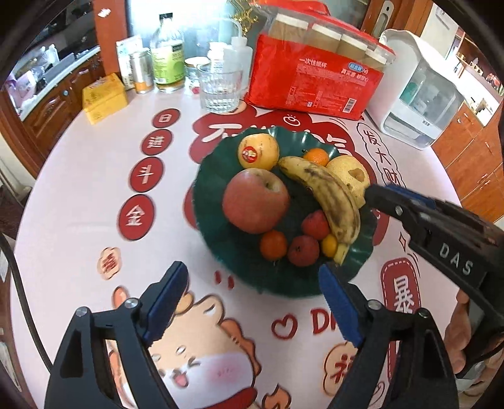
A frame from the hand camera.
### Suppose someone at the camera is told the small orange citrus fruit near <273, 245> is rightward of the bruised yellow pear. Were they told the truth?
no

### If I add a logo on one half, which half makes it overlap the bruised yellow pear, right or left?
right

